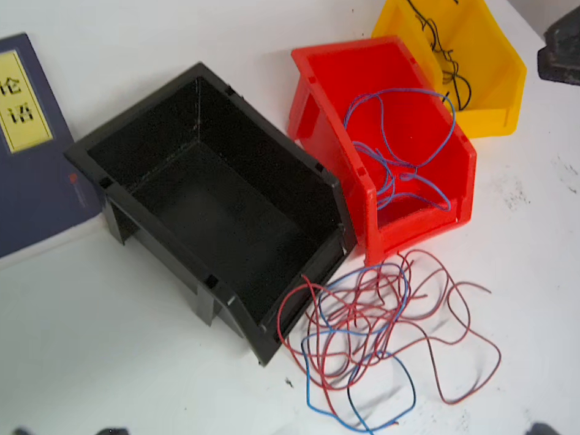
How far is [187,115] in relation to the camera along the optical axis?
1.135 feet

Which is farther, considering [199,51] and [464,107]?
[464,107]

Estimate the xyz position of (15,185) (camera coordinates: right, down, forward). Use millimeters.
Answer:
(-202, -22, 328)

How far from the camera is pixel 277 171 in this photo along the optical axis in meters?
0.336

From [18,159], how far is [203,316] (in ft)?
0.602

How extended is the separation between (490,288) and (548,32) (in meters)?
0.281

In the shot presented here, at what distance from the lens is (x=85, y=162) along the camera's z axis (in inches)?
10.71

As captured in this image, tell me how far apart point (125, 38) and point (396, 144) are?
29.1 centimetres

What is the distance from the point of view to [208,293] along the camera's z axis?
0.851 ft

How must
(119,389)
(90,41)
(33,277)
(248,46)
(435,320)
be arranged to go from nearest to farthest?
(119,389) → (33,277) → (435,320) → (90,41) → (248,46)

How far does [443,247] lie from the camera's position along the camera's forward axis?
1.295 ft

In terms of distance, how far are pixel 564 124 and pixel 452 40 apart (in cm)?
18.8

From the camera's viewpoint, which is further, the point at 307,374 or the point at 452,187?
the point at 452,187

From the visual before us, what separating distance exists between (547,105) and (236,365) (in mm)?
508

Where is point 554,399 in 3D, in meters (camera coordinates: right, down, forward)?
(0.237, 0.152, 0.349)

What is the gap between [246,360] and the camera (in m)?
0.315

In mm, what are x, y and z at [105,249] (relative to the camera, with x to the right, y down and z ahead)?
(-139, 23, 330)

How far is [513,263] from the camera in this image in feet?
1.326

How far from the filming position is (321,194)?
31.7 centimetres

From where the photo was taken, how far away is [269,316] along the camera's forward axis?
288mm

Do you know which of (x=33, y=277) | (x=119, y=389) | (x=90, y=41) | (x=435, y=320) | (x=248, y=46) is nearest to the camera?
(x=119, y=389)

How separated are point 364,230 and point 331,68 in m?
0.153

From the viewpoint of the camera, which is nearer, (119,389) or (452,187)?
(119,389)
